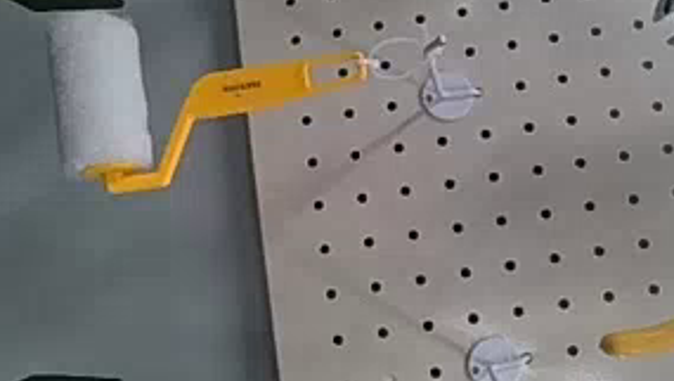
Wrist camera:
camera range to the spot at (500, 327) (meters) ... 0.314
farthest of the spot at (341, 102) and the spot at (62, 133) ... spot at (341, 102)
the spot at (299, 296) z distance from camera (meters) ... 0.332
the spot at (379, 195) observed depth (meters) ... 0.335
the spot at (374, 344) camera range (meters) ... 0.321
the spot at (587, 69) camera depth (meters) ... 0.337
